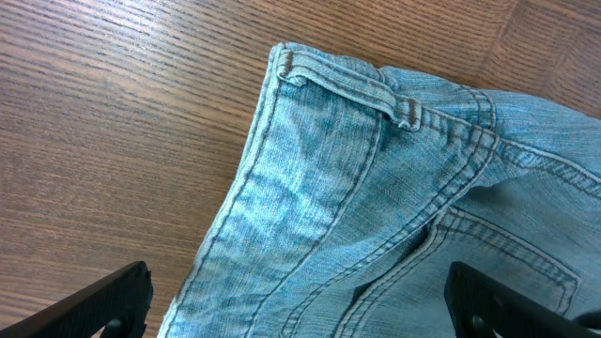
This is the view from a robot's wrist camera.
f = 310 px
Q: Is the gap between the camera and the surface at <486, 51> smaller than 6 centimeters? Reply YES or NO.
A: NO
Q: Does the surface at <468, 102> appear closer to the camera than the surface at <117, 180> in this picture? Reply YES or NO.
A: YES
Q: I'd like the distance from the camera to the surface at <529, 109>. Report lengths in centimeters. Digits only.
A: 13.4
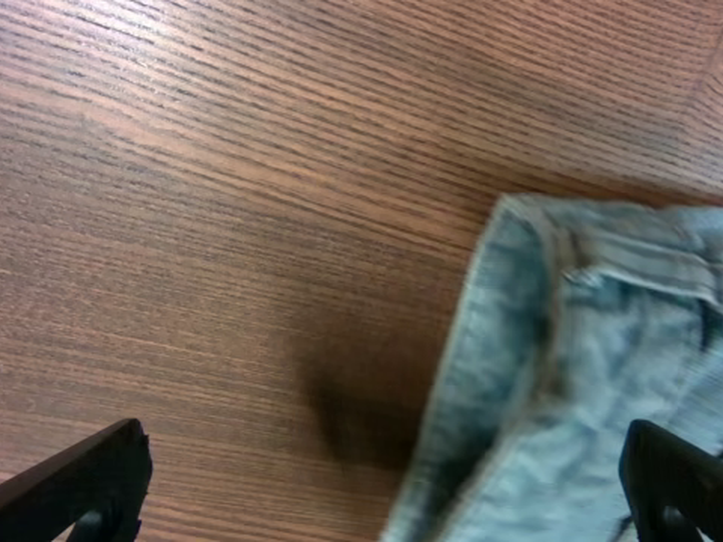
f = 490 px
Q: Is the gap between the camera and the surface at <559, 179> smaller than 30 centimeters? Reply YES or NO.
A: YES
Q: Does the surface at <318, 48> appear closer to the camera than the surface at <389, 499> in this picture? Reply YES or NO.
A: YES
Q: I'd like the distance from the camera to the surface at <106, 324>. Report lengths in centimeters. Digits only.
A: 15.9
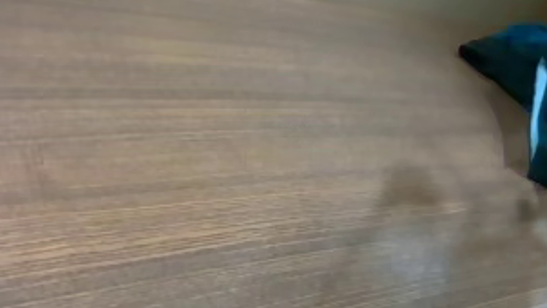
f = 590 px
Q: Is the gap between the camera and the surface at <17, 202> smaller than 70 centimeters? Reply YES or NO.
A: YES
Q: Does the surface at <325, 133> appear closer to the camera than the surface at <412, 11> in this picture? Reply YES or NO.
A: YES
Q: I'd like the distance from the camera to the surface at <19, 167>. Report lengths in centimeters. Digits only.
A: 35.9
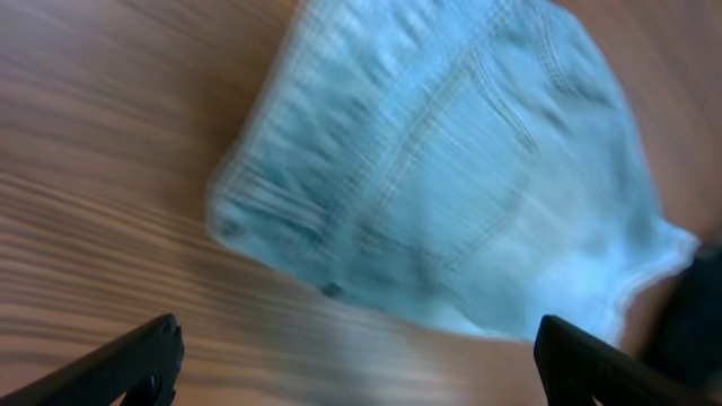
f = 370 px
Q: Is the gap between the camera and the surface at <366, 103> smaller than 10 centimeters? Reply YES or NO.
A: NO
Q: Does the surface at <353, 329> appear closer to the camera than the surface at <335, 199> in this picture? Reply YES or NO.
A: NO
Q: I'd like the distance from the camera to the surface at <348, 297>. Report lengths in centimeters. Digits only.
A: 25.8
